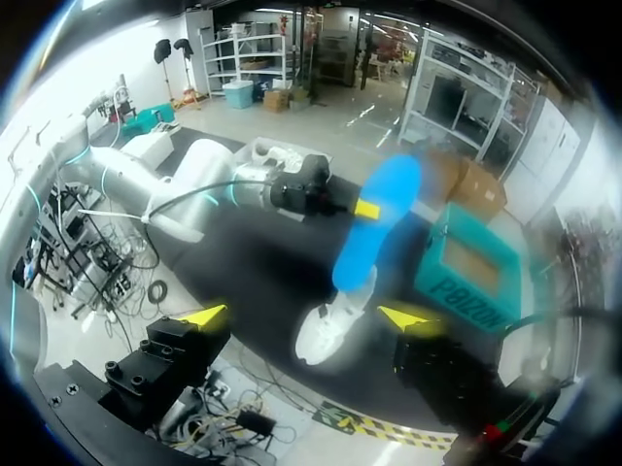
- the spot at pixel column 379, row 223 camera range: 318 millimeters
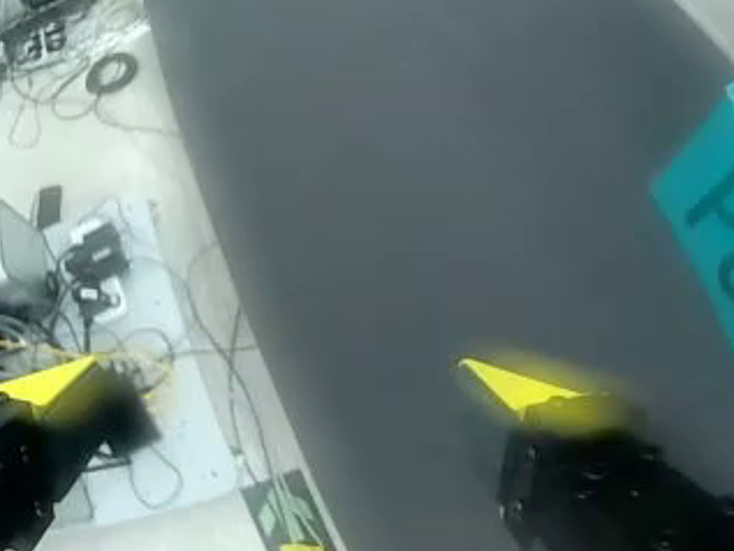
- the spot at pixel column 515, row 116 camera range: 465 millimeters
